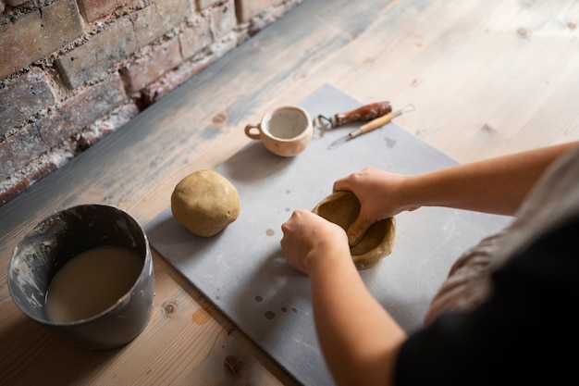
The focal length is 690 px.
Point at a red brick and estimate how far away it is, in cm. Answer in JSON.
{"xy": [81, 110], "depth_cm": 118.2}
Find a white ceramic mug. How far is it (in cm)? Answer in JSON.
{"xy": [283, 130], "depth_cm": 122.3}
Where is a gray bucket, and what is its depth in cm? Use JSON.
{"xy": [64, 249], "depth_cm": 101.6}
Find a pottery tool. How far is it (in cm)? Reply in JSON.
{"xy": [372, 125], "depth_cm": 123.2}
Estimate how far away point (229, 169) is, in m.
1.192
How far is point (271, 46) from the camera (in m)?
1.394
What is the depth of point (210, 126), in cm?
126.6
